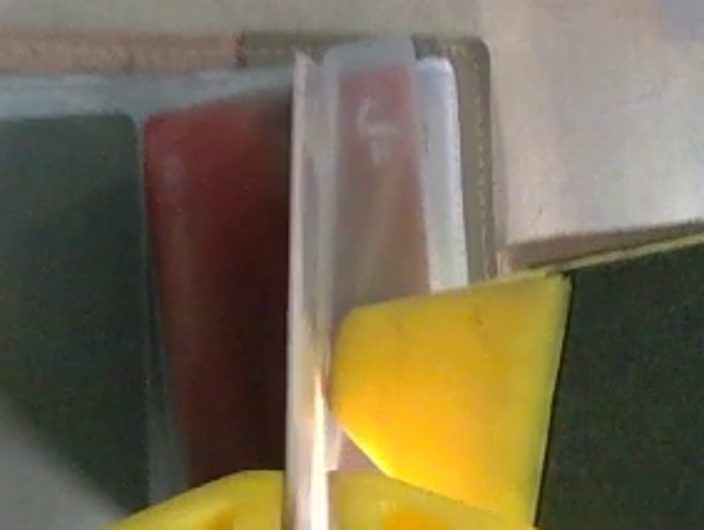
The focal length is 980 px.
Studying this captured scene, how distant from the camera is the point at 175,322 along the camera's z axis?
127mm

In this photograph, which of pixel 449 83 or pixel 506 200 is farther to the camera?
pixel 506 200

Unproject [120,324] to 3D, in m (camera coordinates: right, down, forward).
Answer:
(-0.029, 0.007, 0.122)

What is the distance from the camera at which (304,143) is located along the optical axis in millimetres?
131

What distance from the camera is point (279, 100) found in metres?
0.137

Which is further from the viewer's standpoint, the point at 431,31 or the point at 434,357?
the point at 431,31

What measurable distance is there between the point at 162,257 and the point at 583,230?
116 millimetres

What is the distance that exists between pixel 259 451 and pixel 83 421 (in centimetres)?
2.8

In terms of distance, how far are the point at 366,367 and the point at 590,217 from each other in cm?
10.2

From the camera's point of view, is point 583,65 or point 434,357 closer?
point 434,357

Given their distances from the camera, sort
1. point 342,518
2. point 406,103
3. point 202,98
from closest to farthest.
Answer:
point 342,518
point 202,98
point 406,103

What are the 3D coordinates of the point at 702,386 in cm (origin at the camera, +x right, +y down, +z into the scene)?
(3.7, 1.3, 10.6)

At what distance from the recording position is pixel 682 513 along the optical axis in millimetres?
107

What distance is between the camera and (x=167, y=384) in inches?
5.07

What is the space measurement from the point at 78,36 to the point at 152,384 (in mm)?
45

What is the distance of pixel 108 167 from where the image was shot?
119mm

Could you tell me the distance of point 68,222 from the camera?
0.115 meters

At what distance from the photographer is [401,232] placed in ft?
0.512

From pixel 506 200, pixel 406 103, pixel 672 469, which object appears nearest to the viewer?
pixel 672 469

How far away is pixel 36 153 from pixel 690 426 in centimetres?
7.8

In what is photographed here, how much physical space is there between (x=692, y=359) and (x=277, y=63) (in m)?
0.070

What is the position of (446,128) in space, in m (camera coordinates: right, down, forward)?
(0.016, -0.024, 0.168)

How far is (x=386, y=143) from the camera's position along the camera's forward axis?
153mm
